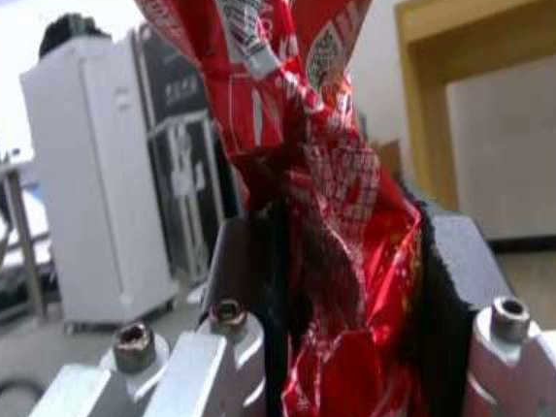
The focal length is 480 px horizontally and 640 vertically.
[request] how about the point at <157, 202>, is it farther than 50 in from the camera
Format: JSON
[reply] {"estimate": true}
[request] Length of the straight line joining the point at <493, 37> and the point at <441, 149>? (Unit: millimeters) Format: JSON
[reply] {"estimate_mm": 345}
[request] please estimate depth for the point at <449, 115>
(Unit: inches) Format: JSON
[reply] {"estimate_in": 75.1}
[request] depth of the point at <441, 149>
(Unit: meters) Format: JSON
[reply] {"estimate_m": 1.783}
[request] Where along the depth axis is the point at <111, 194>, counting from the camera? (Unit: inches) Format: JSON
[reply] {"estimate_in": 90.2}
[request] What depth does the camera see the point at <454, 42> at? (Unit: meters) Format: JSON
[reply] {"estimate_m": 1.673}
